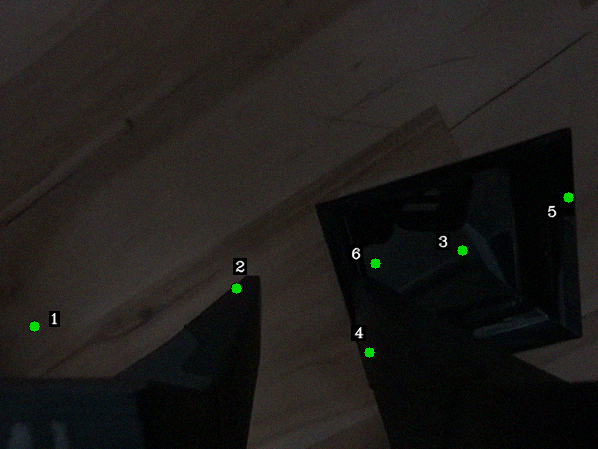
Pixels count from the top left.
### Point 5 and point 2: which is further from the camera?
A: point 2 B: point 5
B

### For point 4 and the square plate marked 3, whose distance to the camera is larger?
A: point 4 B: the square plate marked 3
B

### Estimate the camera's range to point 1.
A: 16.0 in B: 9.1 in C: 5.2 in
C

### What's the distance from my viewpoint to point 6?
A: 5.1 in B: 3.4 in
A

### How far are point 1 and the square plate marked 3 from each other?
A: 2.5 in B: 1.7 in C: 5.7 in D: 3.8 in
C

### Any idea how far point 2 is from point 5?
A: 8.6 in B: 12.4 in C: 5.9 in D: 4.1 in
D

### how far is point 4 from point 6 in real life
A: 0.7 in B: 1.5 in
B

